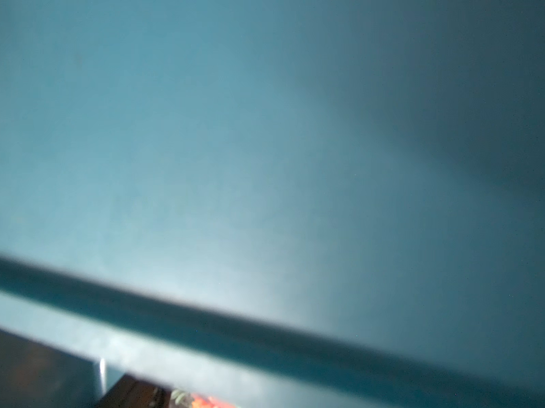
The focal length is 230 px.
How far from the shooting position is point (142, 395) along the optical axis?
0.07 meters

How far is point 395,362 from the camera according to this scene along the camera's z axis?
3.4 centimetres

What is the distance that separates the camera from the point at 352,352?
3.5 cm

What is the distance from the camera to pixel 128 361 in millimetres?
35

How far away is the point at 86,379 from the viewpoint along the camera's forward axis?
0.365ft

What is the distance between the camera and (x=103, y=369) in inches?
4.69

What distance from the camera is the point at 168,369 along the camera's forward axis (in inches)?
1.35

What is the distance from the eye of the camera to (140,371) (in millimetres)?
34

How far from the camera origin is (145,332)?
0.118ft
